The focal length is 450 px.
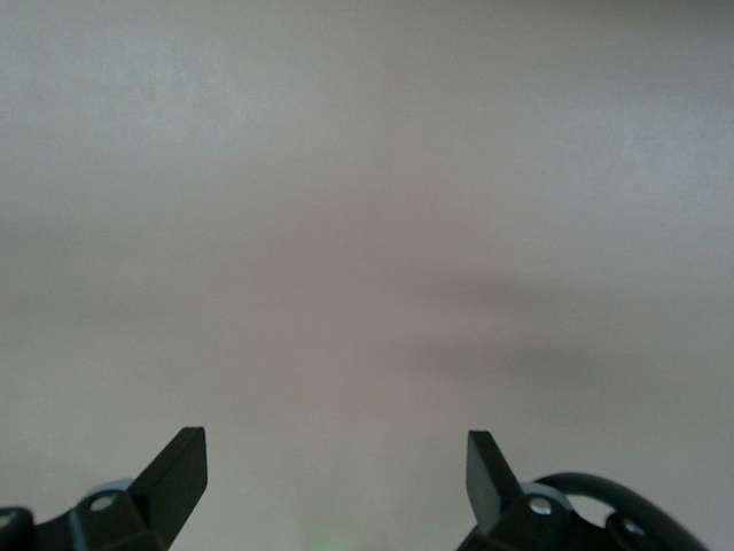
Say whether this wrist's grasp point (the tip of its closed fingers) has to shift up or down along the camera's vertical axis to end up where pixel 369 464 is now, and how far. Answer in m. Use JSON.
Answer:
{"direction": "down", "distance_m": 0.202}

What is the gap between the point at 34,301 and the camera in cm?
56.0

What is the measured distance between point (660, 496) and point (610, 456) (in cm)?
10.0

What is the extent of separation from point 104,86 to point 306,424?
482mm

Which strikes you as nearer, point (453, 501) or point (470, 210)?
point (470, 210)

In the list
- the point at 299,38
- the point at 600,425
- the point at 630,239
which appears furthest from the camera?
the point at 600,425

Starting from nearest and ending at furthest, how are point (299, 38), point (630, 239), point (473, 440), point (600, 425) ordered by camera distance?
point (473, 440) < point (299, 38) < point (630, 239) < point (600, 425)

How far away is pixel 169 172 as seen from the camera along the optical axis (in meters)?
0.526

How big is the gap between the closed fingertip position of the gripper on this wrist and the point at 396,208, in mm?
405

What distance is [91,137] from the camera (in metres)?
0.515

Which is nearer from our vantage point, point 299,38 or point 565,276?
point 299,38

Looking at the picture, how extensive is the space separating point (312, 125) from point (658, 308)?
0.489 metres

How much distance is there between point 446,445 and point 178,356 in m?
0.381

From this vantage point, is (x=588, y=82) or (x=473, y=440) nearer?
(x=473, y=440)

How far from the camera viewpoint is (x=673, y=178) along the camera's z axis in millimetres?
524

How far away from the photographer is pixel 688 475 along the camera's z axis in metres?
0.618

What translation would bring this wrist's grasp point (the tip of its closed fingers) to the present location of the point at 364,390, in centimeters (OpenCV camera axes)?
(0.3, 9.2, 42.9)

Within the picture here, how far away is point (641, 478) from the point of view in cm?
62.0

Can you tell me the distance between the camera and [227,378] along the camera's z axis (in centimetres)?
58.7

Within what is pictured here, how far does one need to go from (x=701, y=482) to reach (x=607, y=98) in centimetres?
54.5

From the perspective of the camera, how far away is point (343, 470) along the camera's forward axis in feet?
2.036

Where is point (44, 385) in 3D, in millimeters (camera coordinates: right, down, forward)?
(-435, 144, 586)

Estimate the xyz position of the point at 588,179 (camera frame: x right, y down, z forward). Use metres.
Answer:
(0.262, -0.117, 0.528)

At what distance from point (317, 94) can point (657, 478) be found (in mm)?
688

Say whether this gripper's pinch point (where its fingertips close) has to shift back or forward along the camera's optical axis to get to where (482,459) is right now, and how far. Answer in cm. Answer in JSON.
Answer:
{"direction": "back", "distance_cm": 3.7}

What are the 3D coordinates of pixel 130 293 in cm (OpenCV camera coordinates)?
(-30.4, 2.0, 55.9)

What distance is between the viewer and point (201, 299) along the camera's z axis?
562 millimetres
